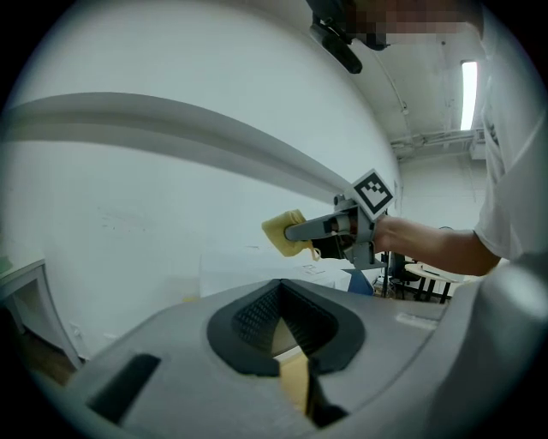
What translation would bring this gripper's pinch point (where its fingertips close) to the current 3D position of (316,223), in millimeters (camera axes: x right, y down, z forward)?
(56, -46, 92)

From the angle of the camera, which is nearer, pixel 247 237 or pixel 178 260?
pixel 178 260

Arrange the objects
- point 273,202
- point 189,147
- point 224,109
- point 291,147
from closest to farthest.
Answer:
point 224,109
point 189,147
point 291,147
point 273,202

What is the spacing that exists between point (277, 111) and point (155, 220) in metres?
0.77

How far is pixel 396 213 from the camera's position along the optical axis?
7.531 ft

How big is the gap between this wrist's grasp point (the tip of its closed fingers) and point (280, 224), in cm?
12.8

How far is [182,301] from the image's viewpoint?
0.46 metres

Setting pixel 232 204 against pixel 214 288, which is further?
pixel 232 204

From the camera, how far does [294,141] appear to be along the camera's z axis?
0.61 m

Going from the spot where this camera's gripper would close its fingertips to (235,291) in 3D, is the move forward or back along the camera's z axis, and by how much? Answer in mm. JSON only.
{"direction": "back", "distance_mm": 26}

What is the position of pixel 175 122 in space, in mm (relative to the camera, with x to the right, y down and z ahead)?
(-463, -441, 418)

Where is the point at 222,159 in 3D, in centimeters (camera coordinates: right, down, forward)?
(-25.9, -28.5, 56.1)

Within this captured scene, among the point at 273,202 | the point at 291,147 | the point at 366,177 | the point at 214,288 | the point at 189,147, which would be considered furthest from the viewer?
the point at 273,202

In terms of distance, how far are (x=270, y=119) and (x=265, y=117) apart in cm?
2.3

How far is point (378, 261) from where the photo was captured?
18.6 cm

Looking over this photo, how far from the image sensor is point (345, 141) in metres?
0.92

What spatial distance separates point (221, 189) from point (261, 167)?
0.816ft

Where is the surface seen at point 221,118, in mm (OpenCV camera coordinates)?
(-230, -417, 437)

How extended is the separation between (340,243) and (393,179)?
10.092 feet

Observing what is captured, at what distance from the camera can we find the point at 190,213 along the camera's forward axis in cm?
49.7

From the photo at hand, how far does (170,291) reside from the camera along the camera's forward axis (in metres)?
0.44

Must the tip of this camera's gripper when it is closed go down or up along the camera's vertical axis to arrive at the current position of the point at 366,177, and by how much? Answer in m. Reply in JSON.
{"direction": "up", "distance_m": 0.119}

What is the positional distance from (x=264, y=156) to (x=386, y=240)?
2.237 ft

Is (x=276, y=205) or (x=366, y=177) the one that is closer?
(x=366, y=177)

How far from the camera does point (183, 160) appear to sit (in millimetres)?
468

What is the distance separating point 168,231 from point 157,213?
0.09m

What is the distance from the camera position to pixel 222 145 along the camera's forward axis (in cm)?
55.6
